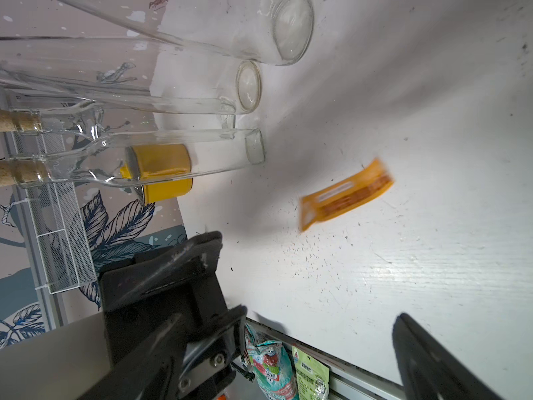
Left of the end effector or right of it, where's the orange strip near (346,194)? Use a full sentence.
Horizontally, the orange strip near (346,194) is offset from the gripper to the right.
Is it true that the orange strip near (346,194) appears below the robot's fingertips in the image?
No.
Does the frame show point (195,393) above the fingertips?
No.
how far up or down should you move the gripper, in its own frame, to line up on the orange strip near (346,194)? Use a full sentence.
The up/down move of the end effector in its own frame that lines it up with the orange strip near (346,194) is 2.2 cm down.
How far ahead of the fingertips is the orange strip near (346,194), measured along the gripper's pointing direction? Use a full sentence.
Along where the gripper points, the separation between its tips and the orange strip near (346,194) is 16.7 cm.
